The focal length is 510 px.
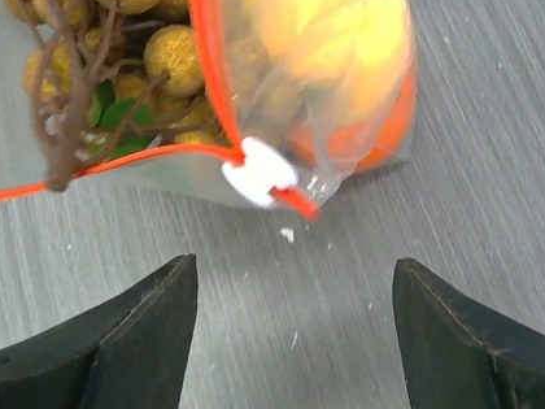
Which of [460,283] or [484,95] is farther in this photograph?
[484,95]

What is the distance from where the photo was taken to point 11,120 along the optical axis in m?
0.347

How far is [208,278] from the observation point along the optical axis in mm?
318

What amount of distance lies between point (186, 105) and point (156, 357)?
0.120 meters

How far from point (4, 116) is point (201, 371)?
0.213 meters

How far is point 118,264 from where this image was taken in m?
0.321

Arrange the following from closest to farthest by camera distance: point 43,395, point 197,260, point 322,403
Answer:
point 43,395 < point 322,403 < point 197,260

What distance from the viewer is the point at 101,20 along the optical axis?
185 millimetres

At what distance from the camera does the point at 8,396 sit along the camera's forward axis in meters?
0.057

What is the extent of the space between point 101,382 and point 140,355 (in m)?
0.019

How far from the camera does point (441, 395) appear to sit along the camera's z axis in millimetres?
98

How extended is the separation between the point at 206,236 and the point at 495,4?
27.3 cm

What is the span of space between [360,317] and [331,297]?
0.069 feet

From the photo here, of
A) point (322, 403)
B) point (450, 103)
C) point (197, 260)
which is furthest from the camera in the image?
point (450, 103)

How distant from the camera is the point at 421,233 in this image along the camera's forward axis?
0.325 meters

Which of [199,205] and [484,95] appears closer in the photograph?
[199,205]

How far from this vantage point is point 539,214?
328 millimetres

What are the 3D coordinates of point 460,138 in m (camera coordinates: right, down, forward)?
(0.129, -0.045, 0.343)

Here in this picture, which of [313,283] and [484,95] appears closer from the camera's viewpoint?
[313,283]

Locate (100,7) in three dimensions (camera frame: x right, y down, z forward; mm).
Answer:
(-61, -70, 183)

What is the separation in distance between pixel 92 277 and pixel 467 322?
0.887 ft

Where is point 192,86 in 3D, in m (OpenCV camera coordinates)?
(-0.030, -0.045, 0.197)

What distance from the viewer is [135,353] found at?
0.321 ft
